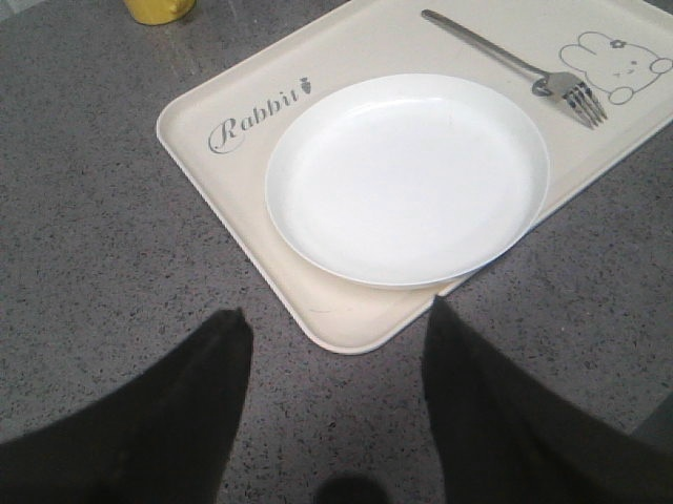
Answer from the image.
Pixel column 462, row 331 vs pixel column 355, row 323: is the first one farther from the camera? -> Nope.
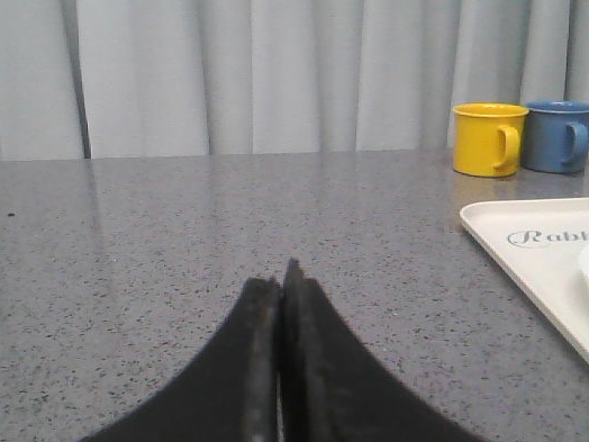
Pixel column 571, row 272 vs pixel column 130, row 17: is the first one farther from the camera? -> Nope.
